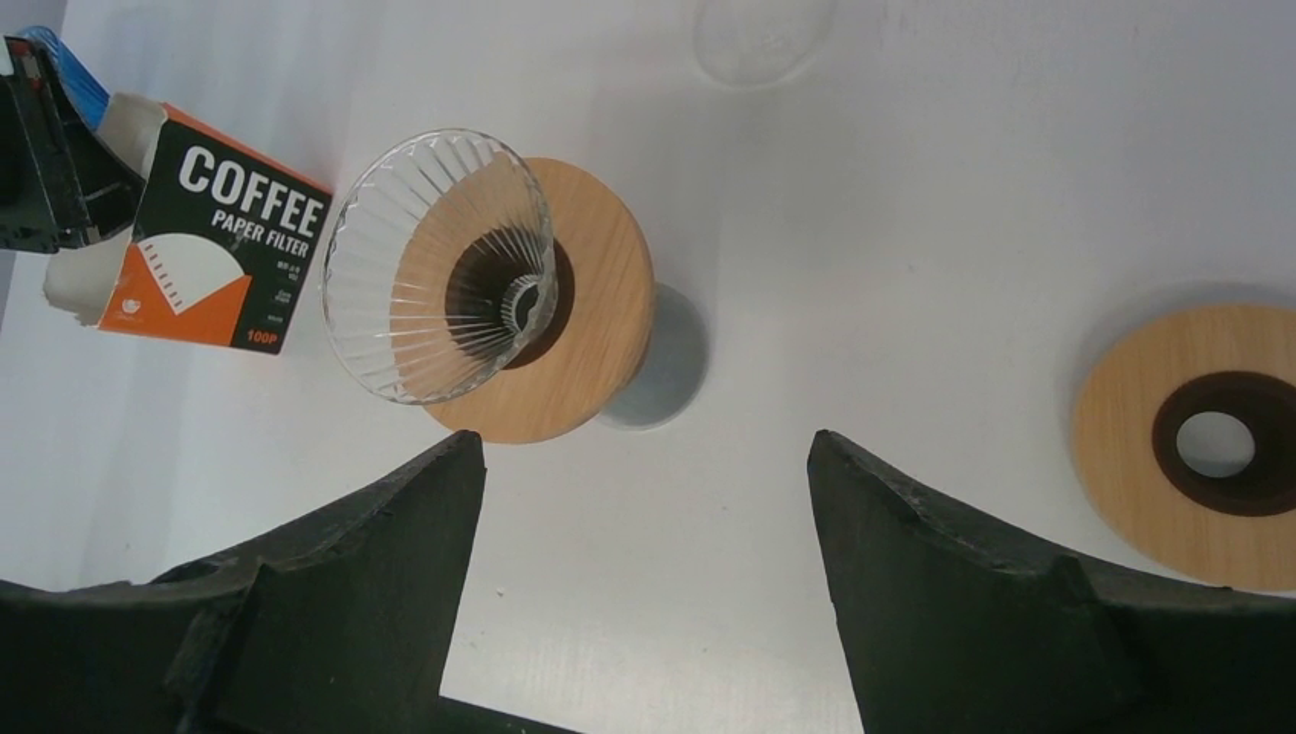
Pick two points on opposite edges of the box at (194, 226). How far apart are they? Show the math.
True span ≈ 13.5 cm
Edge pixels: (154, 335), (227, 137)
Span in pixels = √((227 − 154)² + (335 − 137)²) = 211 px
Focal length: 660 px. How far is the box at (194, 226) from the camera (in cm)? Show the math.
Depth = focal length × true span / span in pixels = 660 × 13.5 / 211 = 42.2 cm
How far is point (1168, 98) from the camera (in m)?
0.32
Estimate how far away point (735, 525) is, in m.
0.37
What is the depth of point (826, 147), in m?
0.38
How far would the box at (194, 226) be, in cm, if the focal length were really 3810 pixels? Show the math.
Depth = focal length × true span / span in pixels = 3810 × 13.5 / 211 = 243.8 cm
